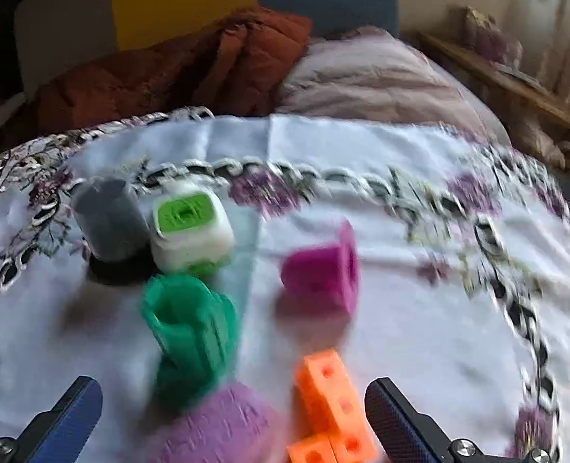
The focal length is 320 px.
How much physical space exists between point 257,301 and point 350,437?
0.097 m

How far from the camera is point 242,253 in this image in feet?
0.693

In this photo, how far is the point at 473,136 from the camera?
372mm

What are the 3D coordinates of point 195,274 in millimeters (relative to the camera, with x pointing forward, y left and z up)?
(180, 52, -25)

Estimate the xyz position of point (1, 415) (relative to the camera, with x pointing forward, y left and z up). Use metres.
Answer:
(0.110, 0.174, -0.108)

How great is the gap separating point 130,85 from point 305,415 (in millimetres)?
631

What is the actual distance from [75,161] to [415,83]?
488 mm

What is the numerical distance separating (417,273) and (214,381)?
0.499ft

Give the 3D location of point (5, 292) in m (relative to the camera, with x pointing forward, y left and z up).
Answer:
(0.172, 0.217, -0.038)

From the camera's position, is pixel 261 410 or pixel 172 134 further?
pixel 172 134

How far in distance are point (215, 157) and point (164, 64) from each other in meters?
0.383

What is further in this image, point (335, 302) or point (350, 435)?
point (335, 302)

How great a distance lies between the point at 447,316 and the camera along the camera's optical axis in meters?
0.187

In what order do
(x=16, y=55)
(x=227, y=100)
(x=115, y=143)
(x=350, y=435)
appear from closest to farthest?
(x=350, y=435), (x=115, y=143), (x=227, y=100), (x=16, y=55)

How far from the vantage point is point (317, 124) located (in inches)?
13.23

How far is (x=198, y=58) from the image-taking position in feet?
1.678

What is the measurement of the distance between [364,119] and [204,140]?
233mm

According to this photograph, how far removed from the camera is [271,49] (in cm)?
49.2

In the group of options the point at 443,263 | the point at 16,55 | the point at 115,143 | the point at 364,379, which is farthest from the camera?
the point at 16,55

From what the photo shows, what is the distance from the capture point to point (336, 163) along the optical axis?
28.7cm

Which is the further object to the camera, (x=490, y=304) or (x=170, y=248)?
(x=490, y=304)

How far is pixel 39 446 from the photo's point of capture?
0.046m

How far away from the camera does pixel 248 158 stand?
284mm
